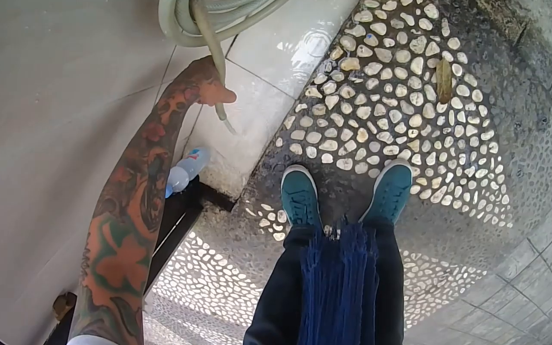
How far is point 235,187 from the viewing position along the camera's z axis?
864 mm

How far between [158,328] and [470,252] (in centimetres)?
184.1

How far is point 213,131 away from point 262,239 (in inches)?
15.29

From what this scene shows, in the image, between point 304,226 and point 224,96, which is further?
point 304,226

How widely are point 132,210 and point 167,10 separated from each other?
0.20m

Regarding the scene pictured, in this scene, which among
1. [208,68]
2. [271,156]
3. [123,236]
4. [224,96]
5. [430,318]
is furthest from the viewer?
[430,318]

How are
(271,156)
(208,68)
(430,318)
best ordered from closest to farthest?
1. (208,68)
2. (271,156)
3. (430,318)

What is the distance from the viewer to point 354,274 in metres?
0.44

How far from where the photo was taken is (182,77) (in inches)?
13.58

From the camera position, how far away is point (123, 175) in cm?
24.9

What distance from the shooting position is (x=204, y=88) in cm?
35.1

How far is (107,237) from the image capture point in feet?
0.70

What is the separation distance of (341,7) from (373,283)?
629 mm

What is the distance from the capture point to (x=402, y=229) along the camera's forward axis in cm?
75.1

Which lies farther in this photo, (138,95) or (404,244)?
(404,244)

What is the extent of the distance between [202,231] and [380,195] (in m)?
0.62

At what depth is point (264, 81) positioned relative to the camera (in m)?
0.69

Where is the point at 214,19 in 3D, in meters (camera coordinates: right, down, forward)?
(-0.088, -0.218, 0.323)

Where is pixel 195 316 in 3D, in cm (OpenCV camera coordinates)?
(-44.3, 77.2, 122.9)

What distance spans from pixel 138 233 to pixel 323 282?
1.215 ft

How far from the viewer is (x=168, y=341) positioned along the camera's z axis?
4.936ft

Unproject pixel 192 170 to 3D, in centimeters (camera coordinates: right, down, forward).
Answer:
(-23.8, -0.8, 73.1)
